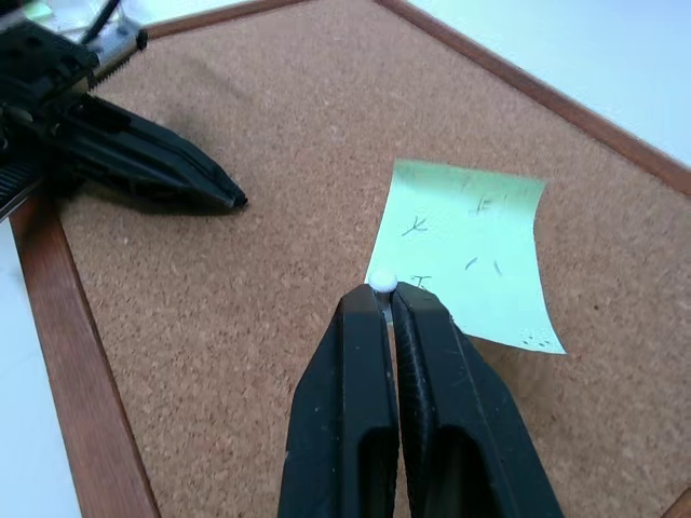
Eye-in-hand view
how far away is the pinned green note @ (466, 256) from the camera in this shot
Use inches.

6.2in or so.

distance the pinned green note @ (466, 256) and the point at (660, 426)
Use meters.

~0.083m

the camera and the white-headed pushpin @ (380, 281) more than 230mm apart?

No

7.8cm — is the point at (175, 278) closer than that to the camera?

No

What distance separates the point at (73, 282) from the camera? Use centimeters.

The point at (73, 282) sits about 16.7cm away.

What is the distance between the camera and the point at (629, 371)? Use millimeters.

Roughly 149mm.

